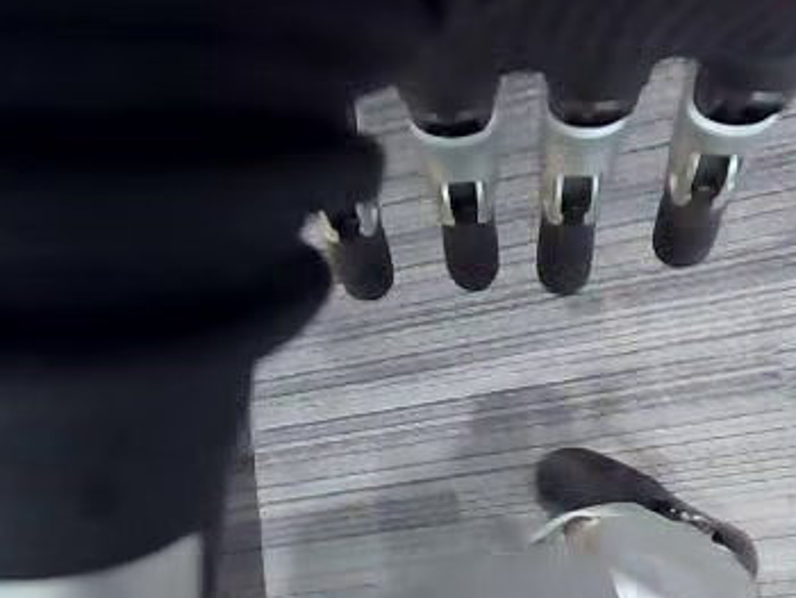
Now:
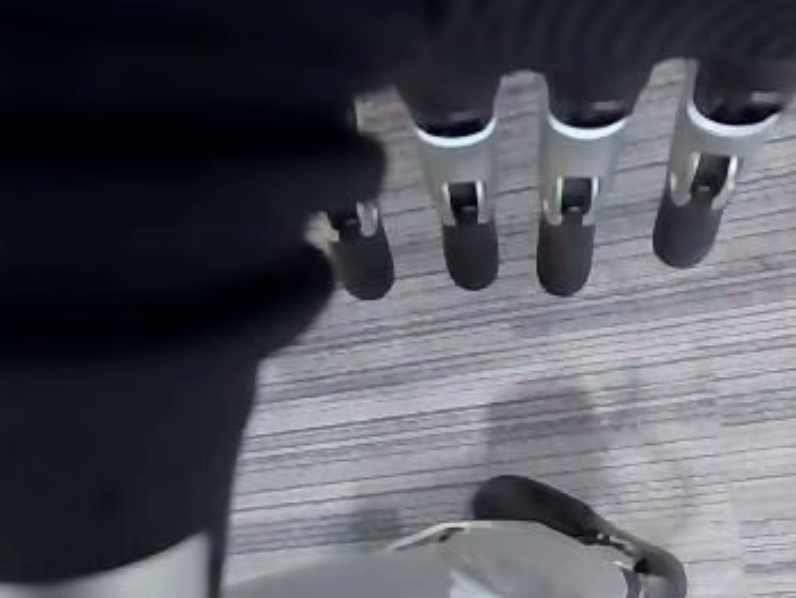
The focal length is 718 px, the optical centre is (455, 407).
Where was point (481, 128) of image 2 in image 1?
on the gripper
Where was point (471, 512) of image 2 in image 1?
[538, 495]
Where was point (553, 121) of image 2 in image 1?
on the gripper
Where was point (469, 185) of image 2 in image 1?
on the gripper
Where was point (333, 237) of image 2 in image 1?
on the gripper
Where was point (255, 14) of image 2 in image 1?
on the gripper
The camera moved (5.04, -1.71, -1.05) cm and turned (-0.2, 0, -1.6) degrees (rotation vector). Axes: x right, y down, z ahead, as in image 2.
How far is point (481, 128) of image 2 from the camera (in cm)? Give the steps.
Match in image 1: it moves with the camera, so can't triangulate
Depth by eye ~ 13.8 cm
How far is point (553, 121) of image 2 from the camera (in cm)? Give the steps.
Match in image 1: it moves with the camera, so can't triangulate
Depth by eye ~ 14.6 cm
